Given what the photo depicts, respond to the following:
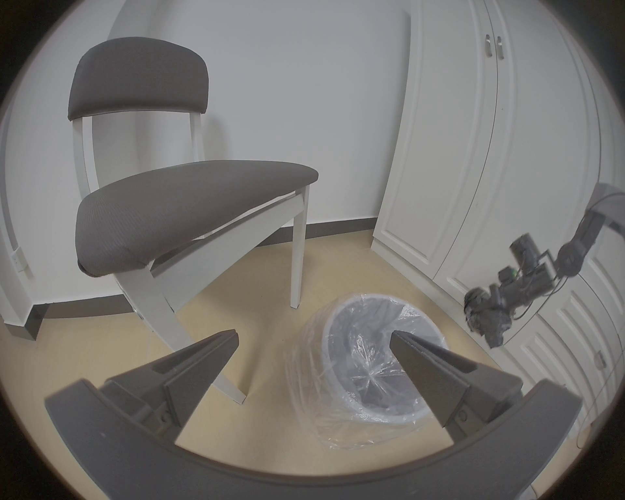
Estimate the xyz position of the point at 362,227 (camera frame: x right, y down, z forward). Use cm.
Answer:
(34.2, -16.3, 113.1)

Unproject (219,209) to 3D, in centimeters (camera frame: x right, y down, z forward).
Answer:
(-7.2, -3.2, 11.9)

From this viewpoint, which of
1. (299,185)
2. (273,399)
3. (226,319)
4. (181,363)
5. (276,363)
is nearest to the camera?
(181,363)

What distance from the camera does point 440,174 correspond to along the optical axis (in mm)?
510

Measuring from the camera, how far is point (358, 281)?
713mm

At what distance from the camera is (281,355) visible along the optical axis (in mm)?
416

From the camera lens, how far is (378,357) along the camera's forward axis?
31.1 cm

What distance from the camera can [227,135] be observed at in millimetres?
518

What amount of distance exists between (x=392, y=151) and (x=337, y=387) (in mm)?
1173

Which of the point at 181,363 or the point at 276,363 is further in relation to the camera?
the point at 276,363

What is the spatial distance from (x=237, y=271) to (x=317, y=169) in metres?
0.598

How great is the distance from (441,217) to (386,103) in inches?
27.92

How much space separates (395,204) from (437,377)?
0.814m

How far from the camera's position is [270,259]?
30.42 inches

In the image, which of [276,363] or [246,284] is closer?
[276,363]

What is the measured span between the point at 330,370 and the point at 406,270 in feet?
2.300

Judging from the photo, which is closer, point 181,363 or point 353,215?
point 181,363

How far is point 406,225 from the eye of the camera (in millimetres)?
700

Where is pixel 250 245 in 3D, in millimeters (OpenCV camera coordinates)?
(-79, -6, 206)

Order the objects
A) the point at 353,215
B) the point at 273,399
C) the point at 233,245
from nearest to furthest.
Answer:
the point at 233,245
the point at 273,399
the point at 353,215

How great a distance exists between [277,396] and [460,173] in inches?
34.61

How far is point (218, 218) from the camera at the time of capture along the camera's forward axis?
118mm

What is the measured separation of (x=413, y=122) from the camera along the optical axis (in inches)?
20.99
